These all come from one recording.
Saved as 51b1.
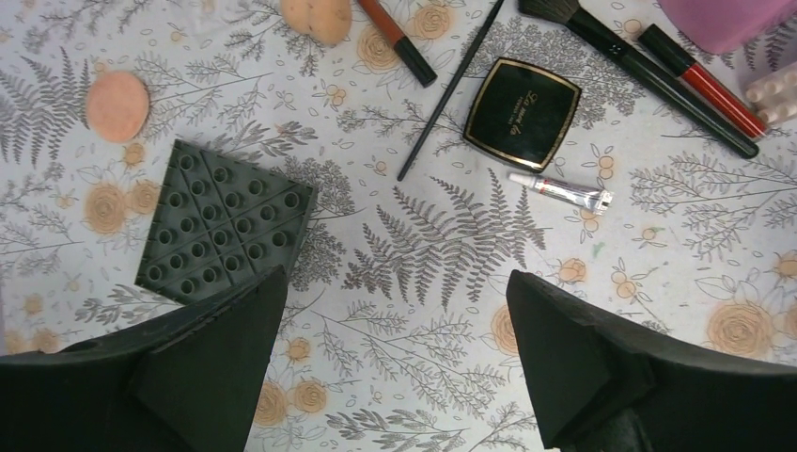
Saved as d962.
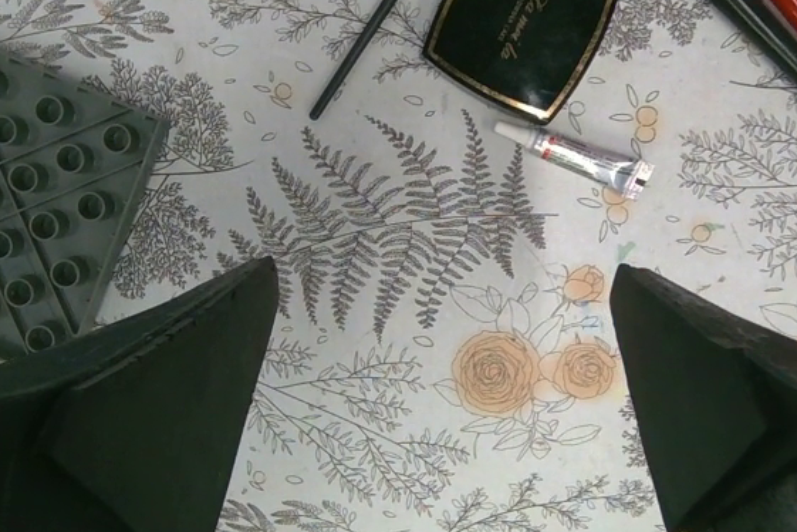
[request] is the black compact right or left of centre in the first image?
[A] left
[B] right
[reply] B
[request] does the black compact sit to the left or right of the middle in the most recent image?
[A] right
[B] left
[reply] A
